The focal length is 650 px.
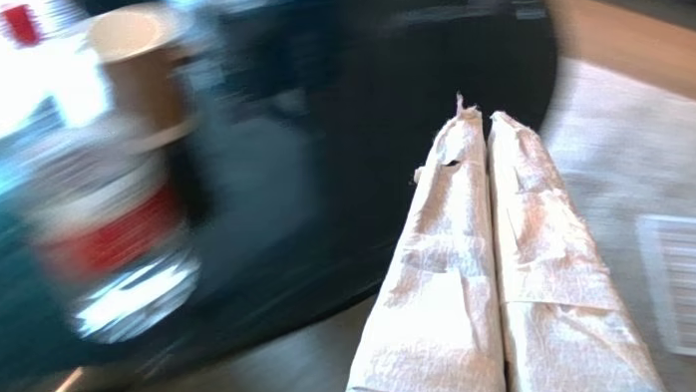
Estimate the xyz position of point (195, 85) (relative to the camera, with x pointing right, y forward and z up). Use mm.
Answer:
(-150, 663, 111)

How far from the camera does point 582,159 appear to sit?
121.6cm

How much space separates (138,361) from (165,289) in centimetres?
4.6

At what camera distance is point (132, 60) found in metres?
0.530

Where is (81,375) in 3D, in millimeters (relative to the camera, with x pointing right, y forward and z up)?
(-161, 420, -109)

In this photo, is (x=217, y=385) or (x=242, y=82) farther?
(x=217, y=385)

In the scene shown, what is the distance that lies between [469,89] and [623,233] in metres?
0.587

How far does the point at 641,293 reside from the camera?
973 millimetres

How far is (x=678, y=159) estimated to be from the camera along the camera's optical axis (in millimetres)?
1199

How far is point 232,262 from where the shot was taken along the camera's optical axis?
481 mm

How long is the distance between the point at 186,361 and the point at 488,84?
38.4 centimetres

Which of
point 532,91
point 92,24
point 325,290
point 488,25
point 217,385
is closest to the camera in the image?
point 325,290

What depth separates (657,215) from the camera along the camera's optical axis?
1.090 meters

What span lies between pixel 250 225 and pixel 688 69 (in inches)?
51.58

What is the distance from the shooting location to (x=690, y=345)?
35.31 inches

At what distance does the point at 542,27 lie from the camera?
70.9 cm

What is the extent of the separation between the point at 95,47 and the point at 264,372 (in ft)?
1.785

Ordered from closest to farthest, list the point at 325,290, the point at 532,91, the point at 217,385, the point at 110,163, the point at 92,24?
the point at 110,163 < the point at 325,290 < the point at 92,24 < the point at 532,91 < the point at 217,385

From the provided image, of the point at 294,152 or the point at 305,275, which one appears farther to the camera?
the point at 294,152

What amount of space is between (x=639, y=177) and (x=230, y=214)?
0.914m

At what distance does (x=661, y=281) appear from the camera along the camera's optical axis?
0.983 metres

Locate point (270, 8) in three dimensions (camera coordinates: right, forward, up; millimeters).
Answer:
(-90, 774, 223)

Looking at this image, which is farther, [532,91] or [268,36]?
[268,36]
